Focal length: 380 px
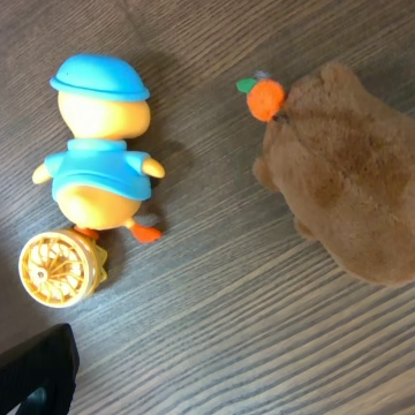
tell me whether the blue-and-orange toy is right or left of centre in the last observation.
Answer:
Left.
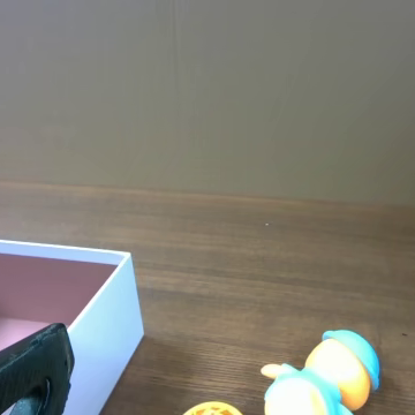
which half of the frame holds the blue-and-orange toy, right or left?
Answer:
Right.
